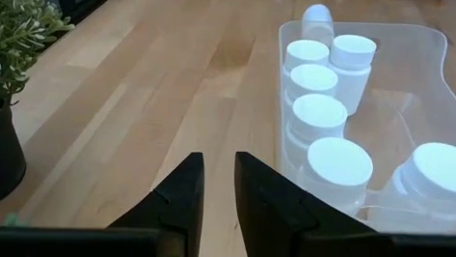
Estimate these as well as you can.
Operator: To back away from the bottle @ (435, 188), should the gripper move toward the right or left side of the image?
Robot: left
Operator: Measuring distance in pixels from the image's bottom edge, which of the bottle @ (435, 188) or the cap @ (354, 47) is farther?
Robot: the cap
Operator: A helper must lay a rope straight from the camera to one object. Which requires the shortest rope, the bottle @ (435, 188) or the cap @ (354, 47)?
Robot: the bottle
